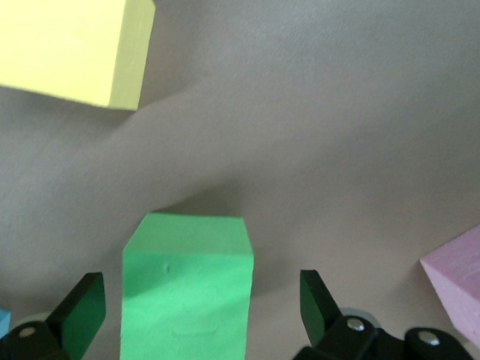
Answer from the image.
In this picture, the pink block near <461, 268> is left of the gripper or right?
right
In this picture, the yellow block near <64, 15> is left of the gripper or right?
left
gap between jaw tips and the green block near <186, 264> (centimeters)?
1.5 centimeters
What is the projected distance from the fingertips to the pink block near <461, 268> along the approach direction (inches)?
1.3 inches
